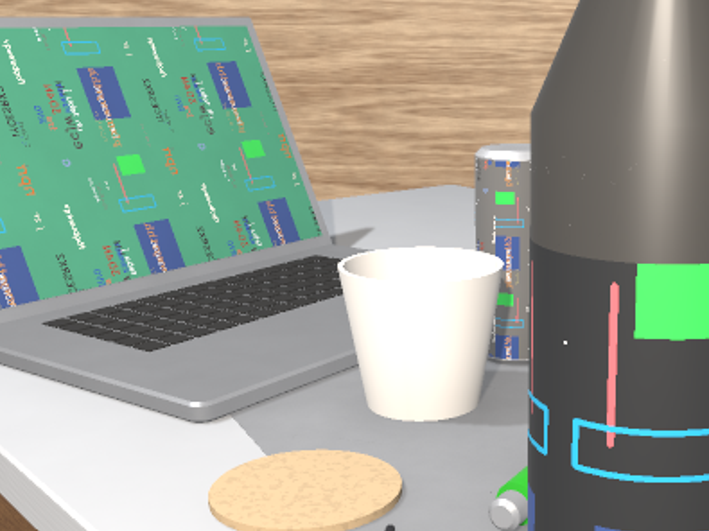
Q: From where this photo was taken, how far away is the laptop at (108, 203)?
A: Estimated at 86 centimeters.
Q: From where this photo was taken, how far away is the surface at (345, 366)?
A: Estimated at 68 centimeters.
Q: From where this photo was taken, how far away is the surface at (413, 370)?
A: Estimated at 58 centimeters.
